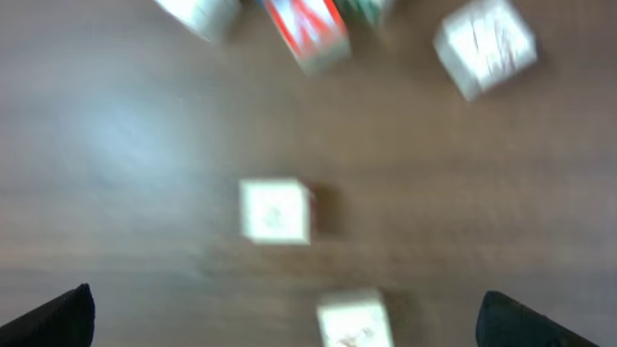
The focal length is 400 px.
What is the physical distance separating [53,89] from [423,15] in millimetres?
235

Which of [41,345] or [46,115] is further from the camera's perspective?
[46,115]

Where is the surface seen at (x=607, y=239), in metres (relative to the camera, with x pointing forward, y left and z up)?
(0.204, -0.147, -0.032)

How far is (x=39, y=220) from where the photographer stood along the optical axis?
0.251 metres

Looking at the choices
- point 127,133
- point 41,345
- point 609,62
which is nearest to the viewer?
point 41,345

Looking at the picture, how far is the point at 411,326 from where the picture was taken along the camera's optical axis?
8.53 inches

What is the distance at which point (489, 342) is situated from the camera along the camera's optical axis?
0.094 m

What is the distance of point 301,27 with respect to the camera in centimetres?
19.7

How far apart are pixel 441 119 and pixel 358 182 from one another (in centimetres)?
5.5

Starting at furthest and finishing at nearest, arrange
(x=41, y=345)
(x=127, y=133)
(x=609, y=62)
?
(x=127, y=133) → (x=609, y=62) → (x=41, y=345)

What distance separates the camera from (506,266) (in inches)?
8.28

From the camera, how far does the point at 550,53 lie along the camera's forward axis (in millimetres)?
209

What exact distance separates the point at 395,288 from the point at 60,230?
210mm

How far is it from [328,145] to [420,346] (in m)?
0.117

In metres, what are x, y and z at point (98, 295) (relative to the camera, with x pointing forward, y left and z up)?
(0.244, 0.132, -0.077)

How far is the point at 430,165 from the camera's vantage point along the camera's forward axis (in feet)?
0.709

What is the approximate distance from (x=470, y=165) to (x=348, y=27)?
100 millimetres

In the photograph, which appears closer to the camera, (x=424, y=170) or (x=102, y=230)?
(x=424, y=170)

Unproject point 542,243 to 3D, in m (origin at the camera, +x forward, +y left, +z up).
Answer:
(0.208, -0.118, -0.035)

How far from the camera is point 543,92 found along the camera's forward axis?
0.685 feet

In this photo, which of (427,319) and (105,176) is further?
(105,176)

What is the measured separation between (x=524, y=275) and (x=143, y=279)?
213 millimetres

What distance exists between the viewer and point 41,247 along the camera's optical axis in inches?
9.86
